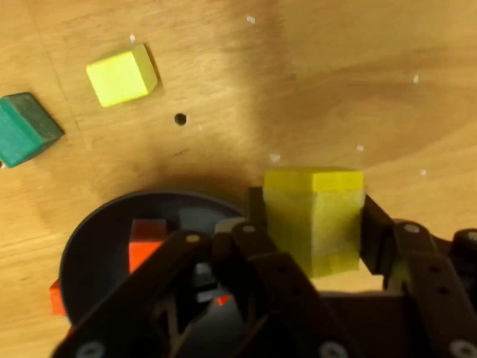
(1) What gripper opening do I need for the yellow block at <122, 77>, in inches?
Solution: 1.1
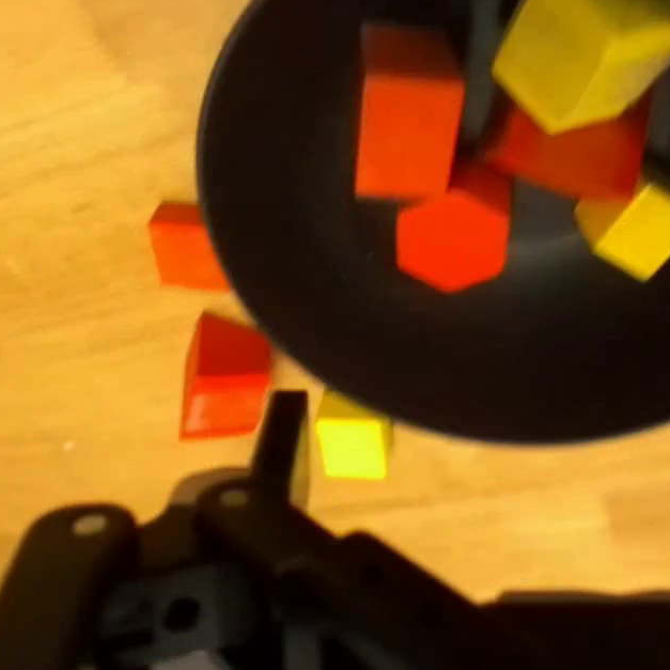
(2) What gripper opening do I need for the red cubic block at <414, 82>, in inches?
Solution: 1.1
